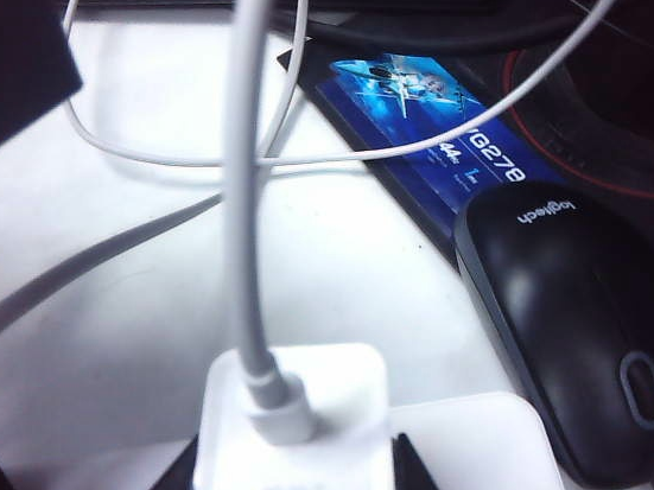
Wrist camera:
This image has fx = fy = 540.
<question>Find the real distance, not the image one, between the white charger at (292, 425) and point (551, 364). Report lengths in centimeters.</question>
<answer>I get 9.2 centimeters.</answer>
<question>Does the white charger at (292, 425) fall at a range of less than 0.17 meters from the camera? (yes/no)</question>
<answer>yes</answer>
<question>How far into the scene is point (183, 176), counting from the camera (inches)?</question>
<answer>It's about 8.6 inches away.</answer>
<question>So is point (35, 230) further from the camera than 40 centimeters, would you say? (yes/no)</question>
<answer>no</answer>
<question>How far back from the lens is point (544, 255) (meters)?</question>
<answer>I'd estimate 0.157 meters.</answer>
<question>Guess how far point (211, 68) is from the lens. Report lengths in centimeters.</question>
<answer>Point (211, 68) sits about 24.9 centimeters away.</answer>
